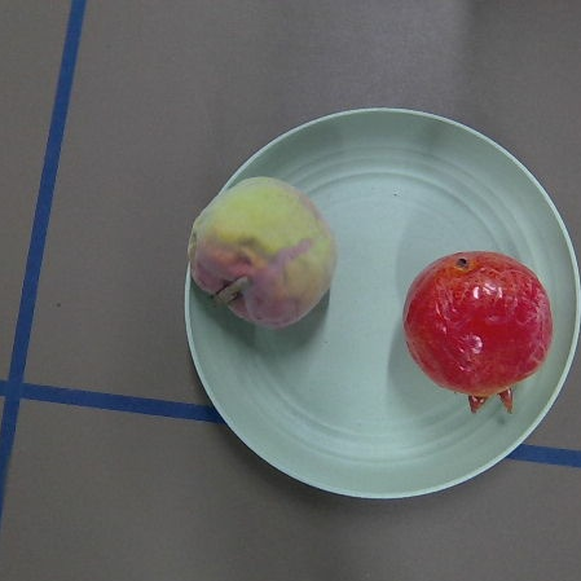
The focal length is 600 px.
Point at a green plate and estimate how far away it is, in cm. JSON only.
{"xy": [325, 395], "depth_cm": 36.4}
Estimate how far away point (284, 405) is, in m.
0.361
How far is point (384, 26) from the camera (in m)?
0.387
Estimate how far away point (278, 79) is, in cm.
38.7
